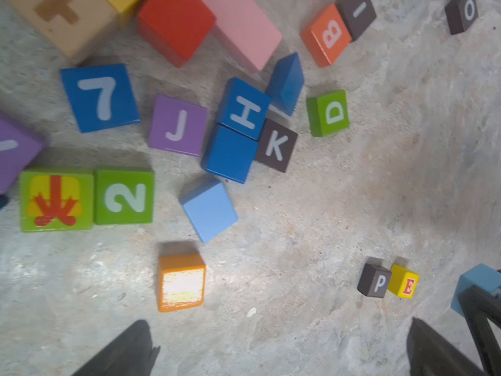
My fingers vs the green block at [328, 107]: how far apart, left to right? To be in line with the green block at [328, 107], the fingertips should slide 36 millimeters to the right.
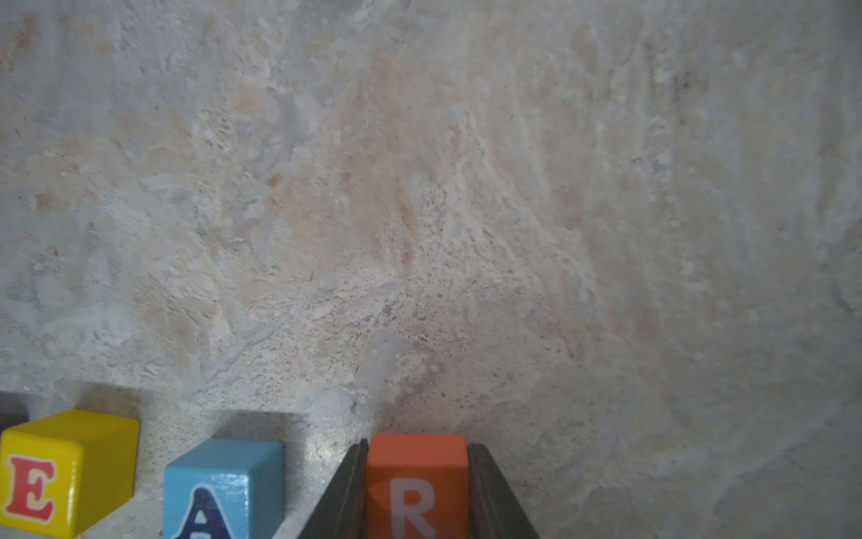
My fingers vs the blue block: how far apart, left to right? To be in line with the blue block, the fingertips should slide 59 millimeters to the left.
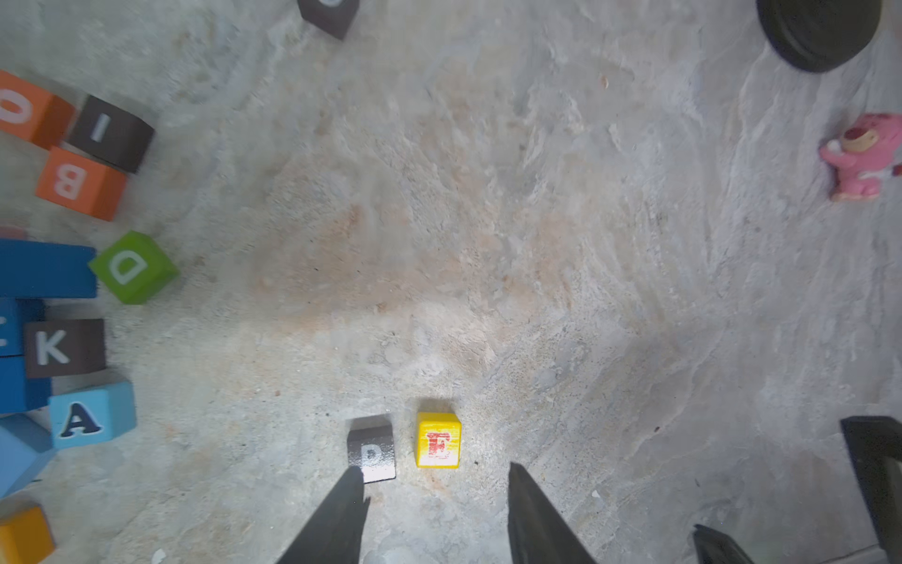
My fingers vs the green block at [133, 267]: how far apart, left to right? To be in line with the green block at [133, 267], the fingertips should slide 178 millimeters to the left.
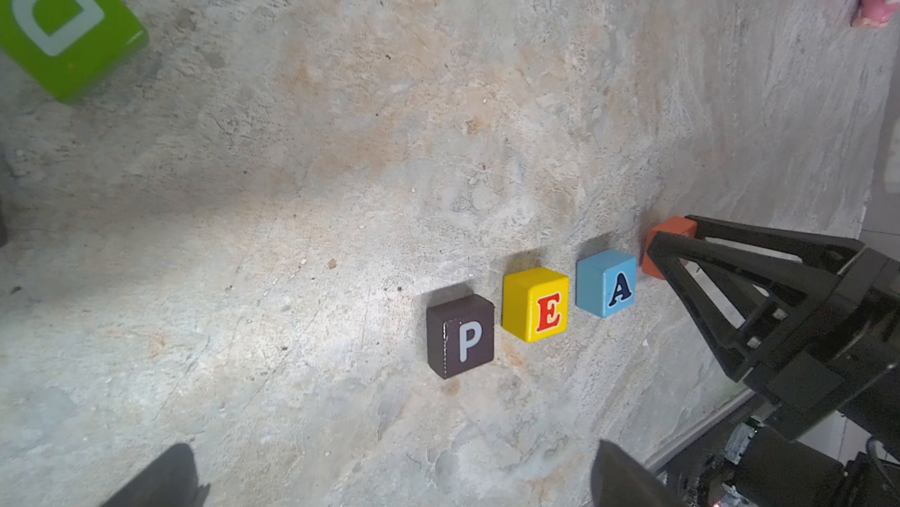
My fingers vs the orange picture block at [677, 225]: how far apart, left to right? To be in line with the orange picture block at [677, 225], the fingertips should slide 181 millimeters to the right.
